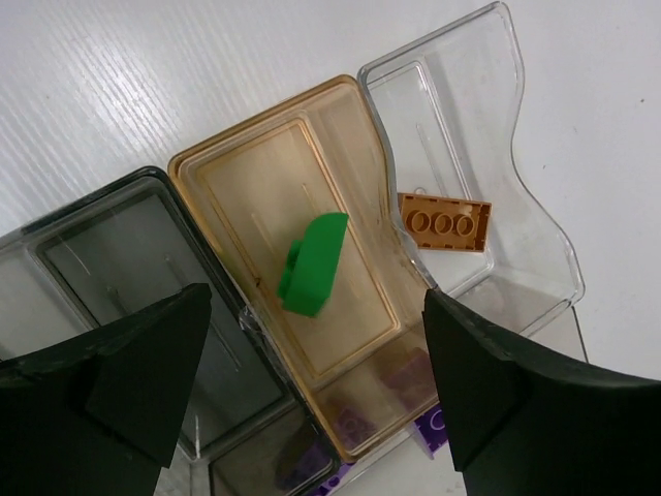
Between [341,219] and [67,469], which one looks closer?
[67,469]

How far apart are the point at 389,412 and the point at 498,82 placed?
0.21 metres

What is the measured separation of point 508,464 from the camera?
0.08 meters

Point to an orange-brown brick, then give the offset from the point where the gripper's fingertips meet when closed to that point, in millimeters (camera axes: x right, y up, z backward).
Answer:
[444,222], offset (76, 35, -100)

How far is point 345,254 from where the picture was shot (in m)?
0.24

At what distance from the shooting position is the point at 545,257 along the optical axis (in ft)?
0.98

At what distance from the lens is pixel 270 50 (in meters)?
0.21

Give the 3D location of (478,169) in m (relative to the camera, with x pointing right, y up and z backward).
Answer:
(0.096, 0.053, -0.263)

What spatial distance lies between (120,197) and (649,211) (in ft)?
1.26

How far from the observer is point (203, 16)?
0.637 ft

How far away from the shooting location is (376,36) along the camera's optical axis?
0.735ft

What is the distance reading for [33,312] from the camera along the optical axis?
0.19m

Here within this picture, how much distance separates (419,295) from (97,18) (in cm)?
22.1

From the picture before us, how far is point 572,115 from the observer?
282 millimetres

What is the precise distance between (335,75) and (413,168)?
0.07 m

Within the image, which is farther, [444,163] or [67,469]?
[444,163]

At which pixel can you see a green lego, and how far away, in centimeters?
(313, 264), 20.0 centimeters

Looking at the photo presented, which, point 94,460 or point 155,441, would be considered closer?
point 94,460

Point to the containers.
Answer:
(377, 155)

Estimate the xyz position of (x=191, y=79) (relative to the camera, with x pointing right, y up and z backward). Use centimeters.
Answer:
(-6.8, 8.5, -19.7)
